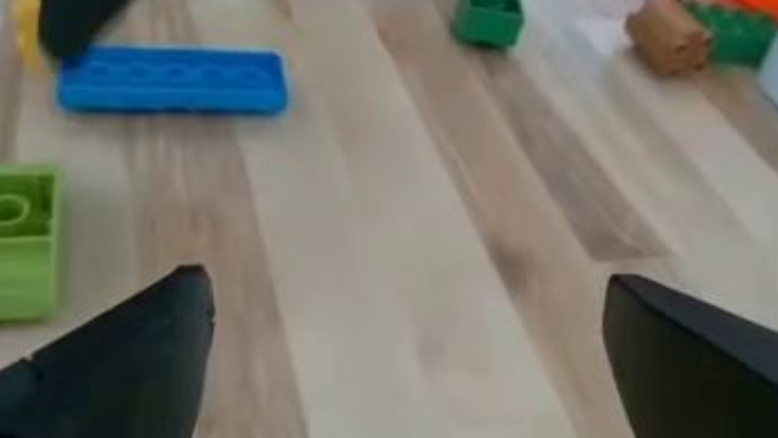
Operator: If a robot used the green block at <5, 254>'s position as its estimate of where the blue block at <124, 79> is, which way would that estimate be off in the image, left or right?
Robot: left
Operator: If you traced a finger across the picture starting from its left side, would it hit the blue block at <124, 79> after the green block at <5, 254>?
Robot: yes
